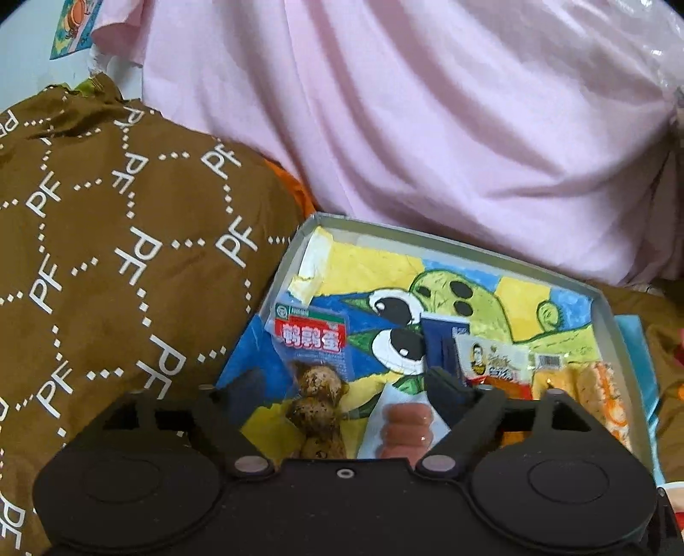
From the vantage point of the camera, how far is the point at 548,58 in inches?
9.91

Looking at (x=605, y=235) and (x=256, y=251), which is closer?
(x=256, y=251)

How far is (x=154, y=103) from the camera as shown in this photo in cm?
26.5

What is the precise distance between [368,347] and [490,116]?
0.279 meters

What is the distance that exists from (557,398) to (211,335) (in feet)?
0.595

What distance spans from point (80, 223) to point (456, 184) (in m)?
0.339

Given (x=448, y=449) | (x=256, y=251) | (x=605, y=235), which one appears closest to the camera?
(x=448, y=449)

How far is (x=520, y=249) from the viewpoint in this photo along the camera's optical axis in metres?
0.324

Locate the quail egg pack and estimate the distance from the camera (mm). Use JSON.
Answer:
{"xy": [314, 364], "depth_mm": 219}

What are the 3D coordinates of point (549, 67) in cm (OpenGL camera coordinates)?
(25.5, 28.4, -26.0)

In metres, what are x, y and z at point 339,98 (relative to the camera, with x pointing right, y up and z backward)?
(-0.007, 0.206, -0.290)

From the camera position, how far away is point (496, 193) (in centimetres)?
31.8

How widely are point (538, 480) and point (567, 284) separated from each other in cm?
34.4

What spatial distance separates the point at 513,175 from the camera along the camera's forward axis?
0.311 m

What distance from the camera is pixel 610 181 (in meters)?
0.309

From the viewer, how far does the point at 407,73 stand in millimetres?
283

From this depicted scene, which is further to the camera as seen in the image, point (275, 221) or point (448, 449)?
point (275, 221)

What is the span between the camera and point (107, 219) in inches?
6.36
